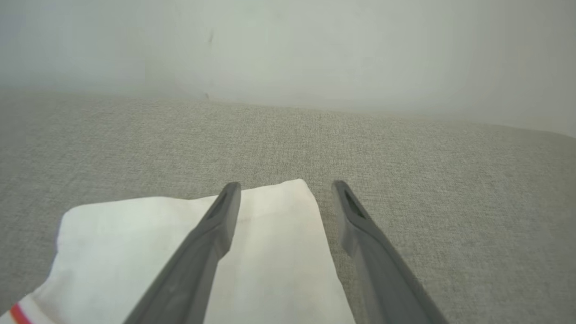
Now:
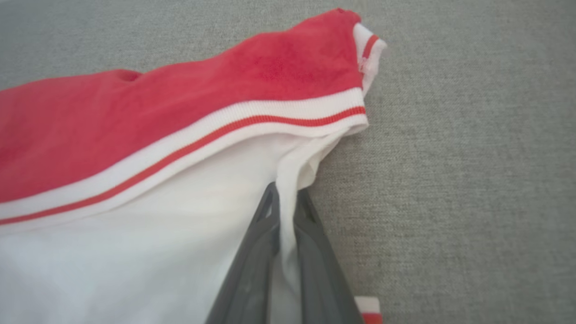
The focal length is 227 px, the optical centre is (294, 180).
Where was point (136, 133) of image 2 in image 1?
out of view
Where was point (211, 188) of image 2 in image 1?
out of view
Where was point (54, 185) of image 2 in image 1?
out of view
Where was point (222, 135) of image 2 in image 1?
out of view
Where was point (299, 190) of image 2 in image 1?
moved
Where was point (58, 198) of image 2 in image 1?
out of view
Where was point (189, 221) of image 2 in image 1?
out of view
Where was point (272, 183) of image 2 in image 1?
moved
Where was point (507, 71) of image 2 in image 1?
out of view
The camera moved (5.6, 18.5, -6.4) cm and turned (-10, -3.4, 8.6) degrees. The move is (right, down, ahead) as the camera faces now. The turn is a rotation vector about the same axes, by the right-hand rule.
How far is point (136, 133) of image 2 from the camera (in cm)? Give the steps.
Same point in image 1: out of view, so can't triangulate
Depth by eye: about 10.5 cm
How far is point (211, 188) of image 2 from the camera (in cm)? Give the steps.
Same point in image 1: out of view, so can't triangulate
Depth by eye: about 10.4 cm
